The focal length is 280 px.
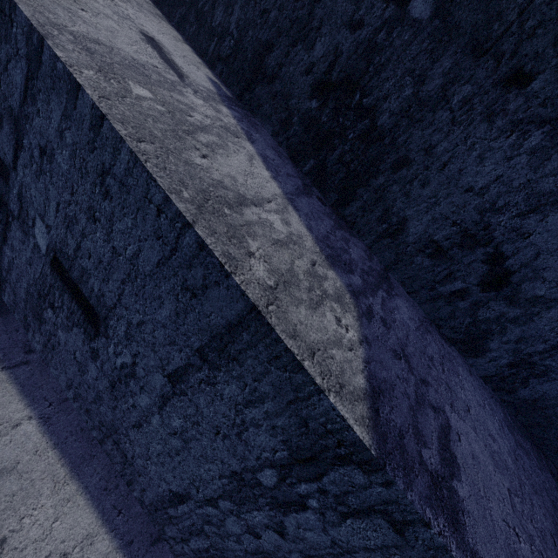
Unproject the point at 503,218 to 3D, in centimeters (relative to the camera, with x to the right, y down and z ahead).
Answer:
(230, -62, 286)

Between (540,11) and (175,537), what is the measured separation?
600 centimetres

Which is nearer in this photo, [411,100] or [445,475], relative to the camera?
[445,475]

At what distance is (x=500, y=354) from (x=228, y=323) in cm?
328

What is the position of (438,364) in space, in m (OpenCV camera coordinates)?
(1.59, 0.86, 2.79)

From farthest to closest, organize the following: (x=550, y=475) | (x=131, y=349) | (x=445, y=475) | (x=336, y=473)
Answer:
(x=550, y=475)
(x=131, y=349)
(x=445, y=475)
(x=336, y=473)

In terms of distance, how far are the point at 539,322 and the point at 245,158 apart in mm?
3521

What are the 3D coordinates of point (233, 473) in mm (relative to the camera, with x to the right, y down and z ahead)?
(-363, 1544, 2211)

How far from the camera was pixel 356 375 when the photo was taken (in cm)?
182

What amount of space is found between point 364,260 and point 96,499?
473 cm

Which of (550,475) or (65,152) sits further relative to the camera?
(550,475)

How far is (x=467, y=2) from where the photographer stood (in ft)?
8.01

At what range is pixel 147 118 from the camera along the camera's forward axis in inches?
81.8

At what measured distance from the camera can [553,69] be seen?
2.30 m

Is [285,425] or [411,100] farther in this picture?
[411,100]

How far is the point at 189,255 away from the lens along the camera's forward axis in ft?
5.77

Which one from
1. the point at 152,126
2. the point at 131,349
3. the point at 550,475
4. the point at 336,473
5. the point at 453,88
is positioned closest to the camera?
the point at 336,473

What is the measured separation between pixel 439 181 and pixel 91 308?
3758 millimetres

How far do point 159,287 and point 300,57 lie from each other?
10.6 feet

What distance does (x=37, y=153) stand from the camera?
2279mm

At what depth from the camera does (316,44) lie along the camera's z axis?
10.6ft

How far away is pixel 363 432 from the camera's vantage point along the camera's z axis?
1.55 m

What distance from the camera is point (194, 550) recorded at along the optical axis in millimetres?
2980
